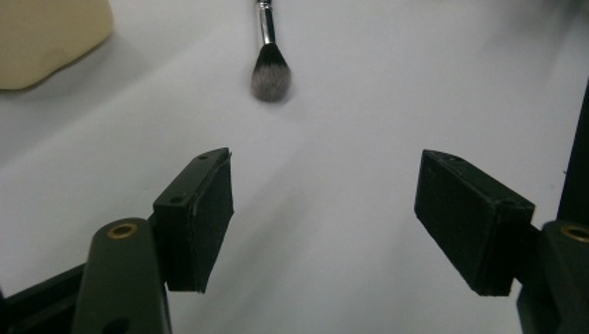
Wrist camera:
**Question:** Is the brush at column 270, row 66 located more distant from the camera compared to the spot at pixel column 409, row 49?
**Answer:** no

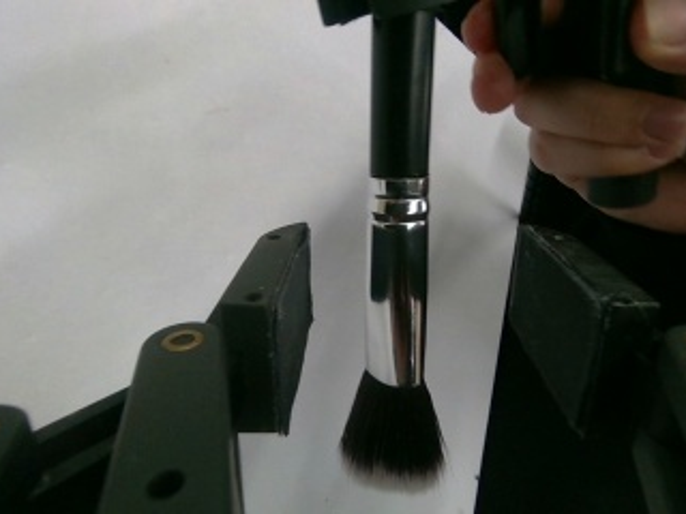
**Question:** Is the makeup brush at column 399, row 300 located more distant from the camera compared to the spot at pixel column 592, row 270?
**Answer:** yes

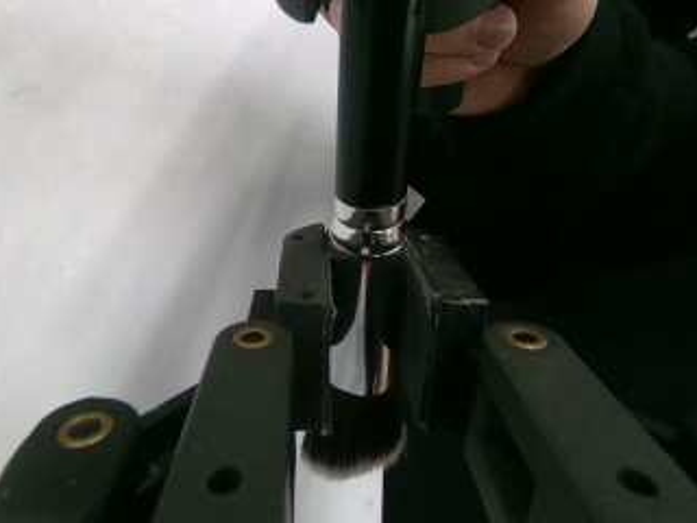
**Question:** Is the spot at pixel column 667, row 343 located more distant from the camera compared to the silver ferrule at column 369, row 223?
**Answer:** yes

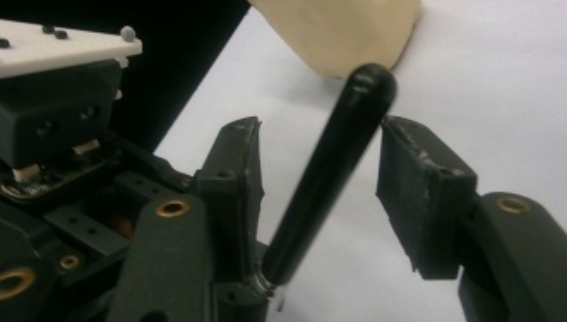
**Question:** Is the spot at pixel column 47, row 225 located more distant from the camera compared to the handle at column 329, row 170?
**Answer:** yes

